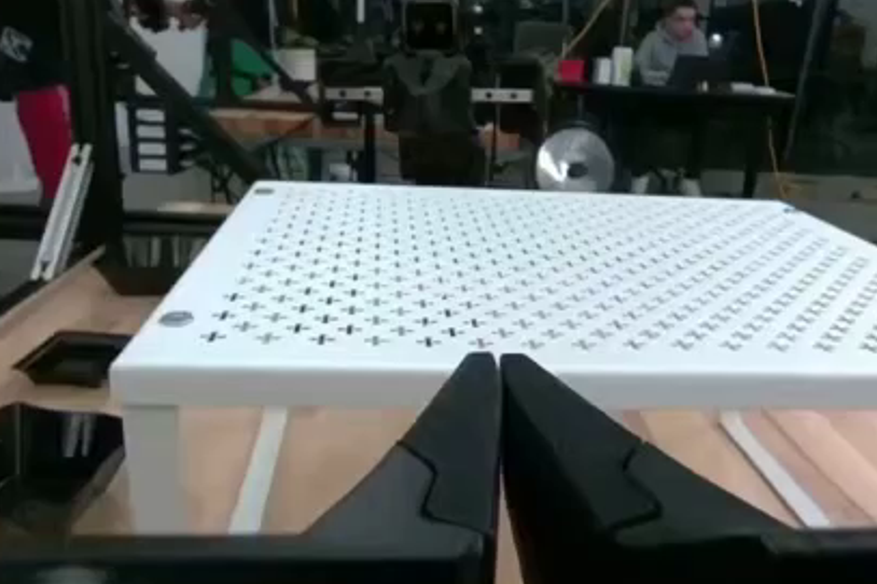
[request] If the small dark plate located at (x=16, y=473) gets towed away from the middle of the image, which side goes last, right or left?
(1) left
(2) right
[reply] 2
[request] To move the small dark plate located at (x=16, y=473) away from the middle of the image, do I slide it left or right?
(1) right
(2) left
[reply] 2
